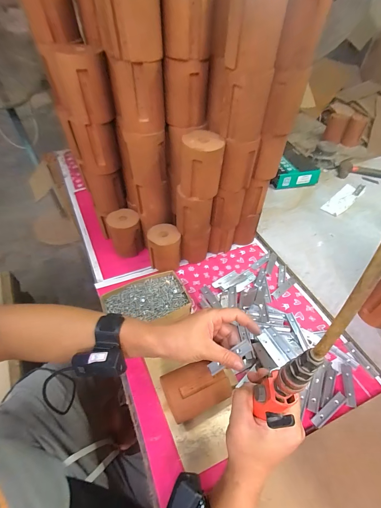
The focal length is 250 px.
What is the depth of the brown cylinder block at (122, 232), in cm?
66.4
